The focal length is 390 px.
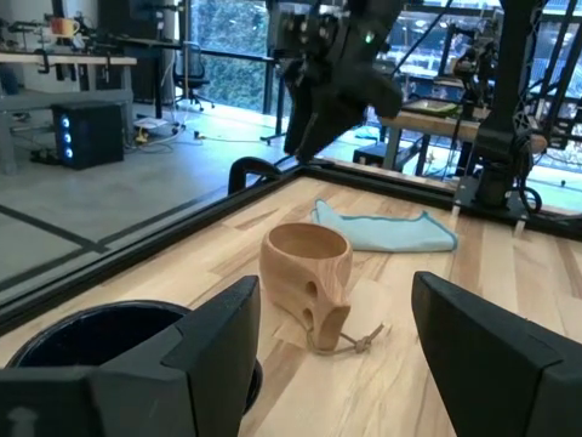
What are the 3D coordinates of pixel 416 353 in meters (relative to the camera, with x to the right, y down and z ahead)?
(0.115, 0.124, 0.356)

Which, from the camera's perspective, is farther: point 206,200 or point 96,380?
point 206,200

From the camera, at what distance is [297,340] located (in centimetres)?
35.8

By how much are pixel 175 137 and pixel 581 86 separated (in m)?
3.464

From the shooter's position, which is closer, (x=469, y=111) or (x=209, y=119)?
(x=469, y=111)

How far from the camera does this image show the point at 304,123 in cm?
43.7

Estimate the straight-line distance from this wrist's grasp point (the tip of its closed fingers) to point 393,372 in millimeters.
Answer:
260

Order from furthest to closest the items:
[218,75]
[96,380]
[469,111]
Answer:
[218,75] → [469,111] → [96,380]

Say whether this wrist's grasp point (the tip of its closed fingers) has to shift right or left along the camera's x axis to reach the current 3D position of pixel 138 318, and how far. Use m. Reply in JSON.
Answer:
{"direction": "left", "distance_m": 0.106}

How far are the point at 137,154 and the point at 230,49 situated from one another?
187.9cm

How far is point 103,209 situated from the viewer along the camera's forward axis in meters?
2.444

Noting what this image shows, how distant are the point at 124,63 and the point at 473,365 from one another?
3.756 metres

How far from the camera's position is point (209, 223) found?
0.565 metres

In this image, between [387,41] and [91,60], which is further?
[91,60]

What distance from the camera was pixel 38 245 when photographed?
77.67 inches

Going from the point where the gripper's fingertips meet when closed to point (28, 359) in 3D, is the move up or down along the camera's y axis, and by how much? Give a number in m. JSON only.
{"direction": "down", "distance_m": 0.051}

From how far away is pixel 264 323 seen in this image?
37.6 centimetres

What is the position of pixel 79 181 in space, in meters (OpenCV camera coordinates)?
(-1.509, -0.264, 2.821)

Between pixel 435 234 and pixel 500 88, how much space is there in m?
0.252

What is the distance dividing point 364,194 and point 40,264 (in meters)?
1.707

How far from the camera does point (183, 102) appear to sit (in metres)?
5.330

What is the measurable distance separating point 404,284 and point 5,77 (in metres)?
3.357

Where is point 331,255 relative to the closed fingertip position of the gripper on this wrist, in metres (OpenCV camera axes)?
(0.030, 0.018, 0.298)

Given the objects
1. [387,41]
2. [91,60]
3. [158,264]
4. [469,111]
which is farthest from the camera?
[91,60]

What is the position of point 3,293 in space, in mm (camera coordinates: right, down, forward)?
(-1173, 304, 1605)

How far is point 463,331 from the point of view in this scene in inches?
3.06

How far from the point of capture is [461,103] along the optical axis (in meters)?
2.096
